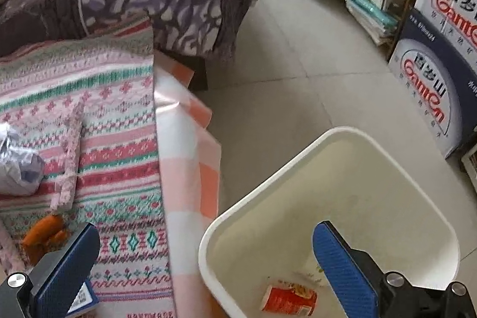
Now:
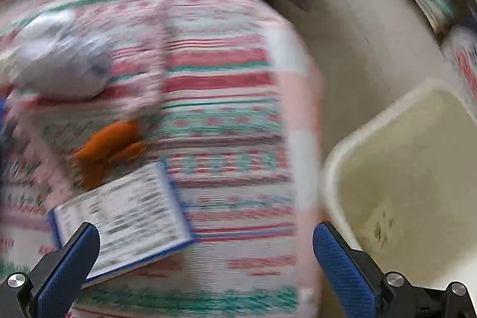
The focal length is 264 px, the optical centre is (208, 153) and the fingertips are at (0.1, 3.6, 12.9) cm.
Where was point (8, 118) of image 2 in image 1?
out of view
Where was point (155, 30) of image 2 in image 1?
[72, 132]
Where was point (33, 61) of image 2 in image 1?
out of view
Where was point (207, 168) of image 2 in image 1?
[108, 248]
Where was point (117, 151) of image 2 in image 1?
[50, 237]
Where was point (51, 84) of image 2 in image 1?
[0, 187]
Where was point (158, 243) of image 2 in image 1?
[75, 304]
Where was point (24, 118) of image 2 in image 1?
out of view
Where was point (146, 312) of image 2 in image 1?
out of view
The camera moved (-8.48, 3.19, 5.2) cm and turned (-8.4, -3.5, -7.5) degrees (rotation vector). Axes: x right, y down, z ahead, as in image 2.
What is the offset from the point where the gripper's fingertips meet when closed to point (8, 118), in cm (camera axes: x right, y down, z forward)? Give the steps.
Same point in image 1: out of view, so can't triangulate
Depth ≈ 20.4 cm
Right of the camera ≈ -19.8 cm
Down from the camera ≈ -3.4 cm
Offset = (right, down, depth) - fingertips = (-19.8, -3.4, 20.4) - (0.1, 3.6, 12.9) = (-19.9, -7.0, 7.5) cm
If I closed now, would that point be between the fingertips? no
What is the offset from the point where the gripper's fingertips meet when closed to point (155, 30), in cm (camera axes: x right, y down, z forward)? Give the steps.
Same point in image 1: (72, 132)
Lens distortion: too large to triangulate
Depth ≈ 22.6 cm
Right of the camera ≈ -4.9 cm
Down from the camera ≈ -11.5 cm
Offset = (right, down, depth) - fingertips = (-4.9, -11.5, 22.6) - (0.1, 3.6, 12.9) = (-5.0, -15.1, 9.7) cm
If I closed now, would that point be between the fingertips? no
